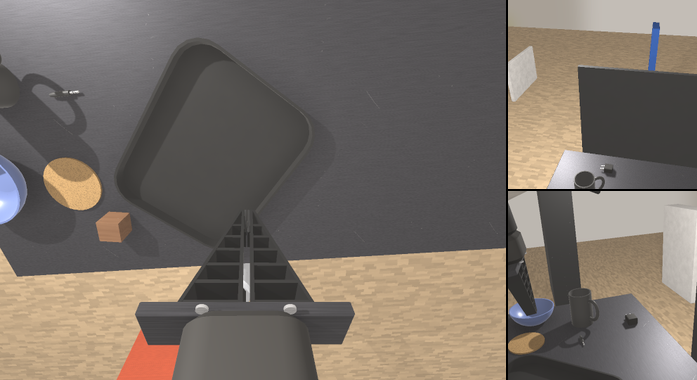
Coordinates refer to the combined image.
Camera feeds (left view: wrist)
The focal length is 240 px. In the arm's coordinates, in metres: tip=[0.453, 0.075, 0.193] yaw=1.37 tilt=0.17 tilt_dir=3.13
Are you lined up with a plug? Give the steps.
Plug: pixel (63, 94)
Where the gripper would land: (252, 143)
Gap right in the picture ≈ -0.282 m
Gap up in the picture ≈ 0.069 m
Picture right, in the arm's axes = (cos(yaw), sin(yaw)) = (cos(1.37), sin(1.37)) = (0.199, 0.980)
Picture up, in the arm's axes = (-sin(yaw), cos(yaw)) = (-0.980, 0.199)
Move = gap right × picture right + gap up × picture up = -0.282 × (0.199, 0.980) + 0.069 × (-0.980, 0.199) = (-0.124, -0.263) m
Goal = tip + move = (0.453, 0.075) + (-0.124, -0.263) = (0.329, -0.188) m
Distance to move = √((-0.124)² + (-0.263)²) = 0.291 m
Lined up (within 0.02 m)? 0.291 ≥ 0.02, so no
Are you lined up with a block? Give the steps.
Block: pixel (114, 227)
Where the gripper would land: (252, 143)
Gap right in the picture ≈ -0.232 m
Gap up in the picture ≈ -0.138 m
Picture right, in the arm's axes = (cos(yaw), sin(yaw)) = (cos(1.37), sin(1.37)) = (0.199, 0.980)
Picture up, in the arm's axes = (-sin(yaw), cos(yaw)) = (-0.980, 0.199)
Move = gap right × picture right + gap up × picture up = -0.232 × (0.199, 0.980) + (-0.138) × (-0.980, 0.199) = (0.089, -0.255) m
Goal = tip + move = (0.453, 0.075) + (0.089, -0.255) = (0.542, -0.180) m
Distance to move = √(0.089² + (-0.255)²) = 0.270 m
Lined up (within 0.02 m)? 0.270 ≥ 0.02, so no
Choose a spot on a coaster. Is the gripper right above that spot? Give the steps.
Coaster: pixel (72, 183)
Where the gripper would land: (252, 143)
Gap right in the picture ≈ -0.310 m
Gap up in the picture ≈ -0.075 m
Picture right, in the arm's axes = (cos(yaw), sin(yaw)) = (cos(1.37), sin(1.37)) = (0.199, 0.980)
Picture up, in the arm's axes = (-sin(yaw), cos(yaw)) = (-0.980, 0.199)
Move = gap right × picture right + gap up × picture up = -0.310 × (0.199, 0.980) + (-0.075) × (-0.980, 0.199) = (0.012, -0.319) m
Goal = tip + move = (0.453, 0.075) + (0.012, -0.319) = (0.465, -0.244) m
Distance to move = √(0.012² + (-0.319)²) = 0.319 m
Lined up (within 0.02 m)? 0.319 ≥ 0.02, so no
